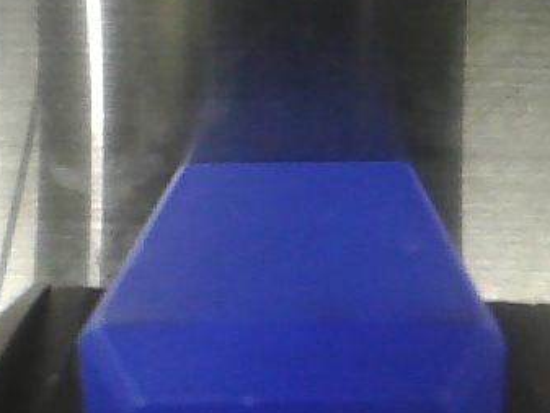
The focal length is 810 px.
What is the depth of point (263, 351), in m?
0.080
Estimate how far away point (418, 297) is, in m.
0.088
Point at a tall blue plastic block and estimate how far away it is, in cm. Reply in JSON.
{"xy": [292, 348], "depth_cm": 8.0}
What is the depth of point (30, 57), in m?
0.142
